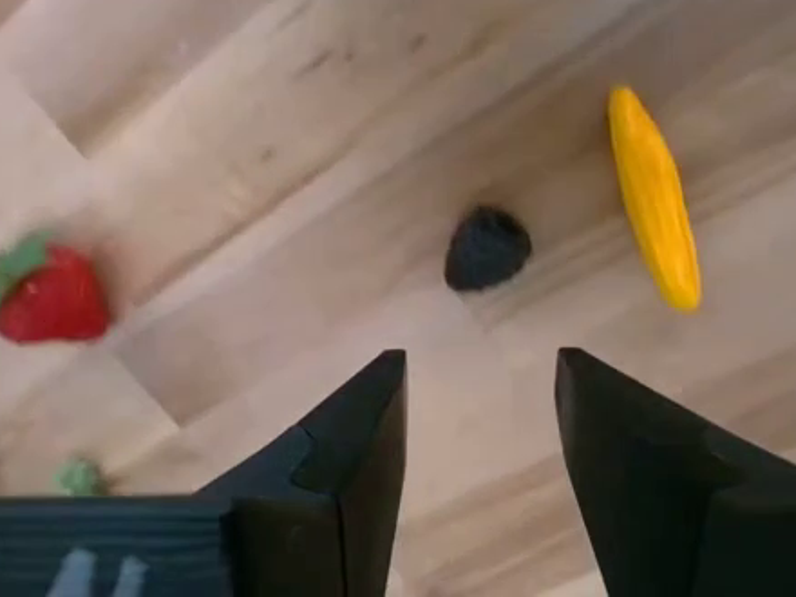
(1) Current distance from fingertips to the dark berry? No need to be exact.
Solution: 6 centimeters
